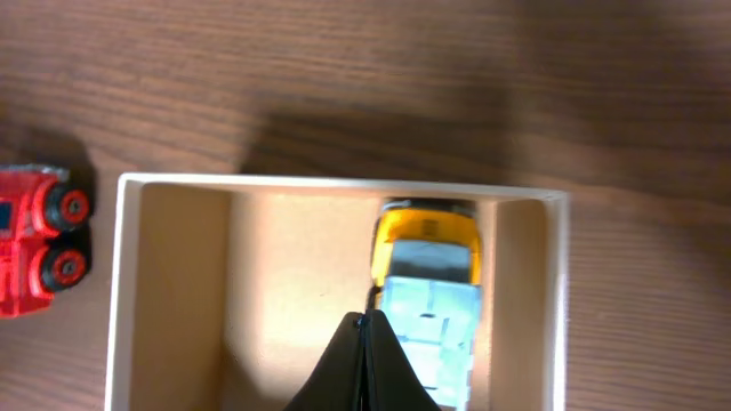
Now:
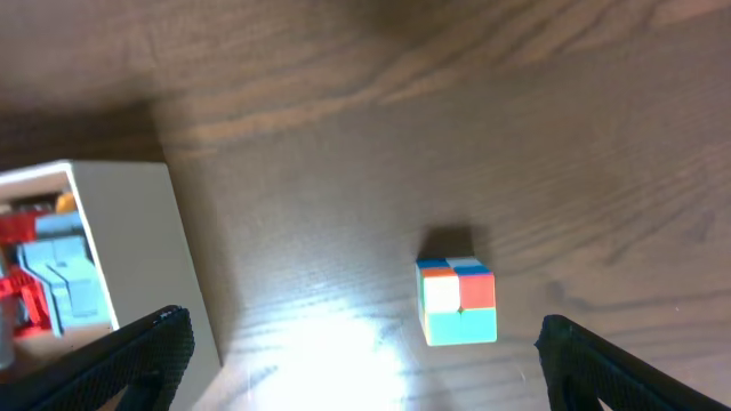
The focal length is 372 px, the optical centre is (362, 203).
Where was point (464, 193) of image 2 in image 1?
out of view
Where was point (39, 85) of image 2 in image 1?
[364, 60]
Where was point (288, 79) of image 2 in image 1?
[676, 161]
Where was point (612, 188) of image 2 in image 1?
out of view
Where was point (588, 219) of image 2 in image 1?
out of view
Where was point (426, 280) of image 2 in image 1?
out of view
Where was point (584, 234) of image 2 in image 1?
out of view
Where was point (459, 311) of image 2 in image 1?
out of view
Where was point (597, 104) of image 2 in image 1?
out of view
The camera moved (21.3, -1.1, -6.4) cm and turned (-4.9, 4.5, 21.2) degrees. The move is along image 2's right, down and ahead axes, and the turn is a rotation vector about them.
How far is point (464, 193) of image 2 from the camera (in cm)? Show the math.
Match in image 1: out of view, so can't triangulate
Depth by eye ≈ 30.6 cm
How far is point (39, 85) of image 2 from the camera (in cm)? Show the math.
Match in image 1: (364, 60)
Lens distortion: small
Corrected for the turn = (364, 60) rotated by (4.9, -4.5, -21.2) degrees = (275, 36)
Shift in x = 275 − 39 = 236 px
Pixels from centre = 275 − 362 = -87 px
Depth = (focal length × move right − pixels from centre × move ahead) / shift = (372 × 21.3 − (-87) × (-6.4)) / 236 = (7923.6 − 556.8) / 236 = 7366.8 / 236 = 31.2 cm
